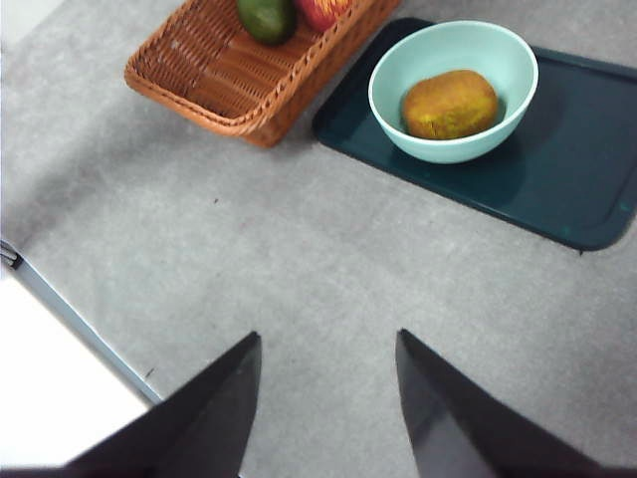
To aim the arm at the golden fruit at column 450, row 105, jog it 9.2cm to the right and 4.3cm up.
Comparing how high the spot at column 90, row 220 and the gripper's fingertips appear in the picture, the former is higher.
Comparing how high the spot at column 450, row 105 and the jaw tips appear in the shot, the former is higher.
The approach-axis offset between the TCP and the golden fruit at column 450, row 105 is 24.4cm.
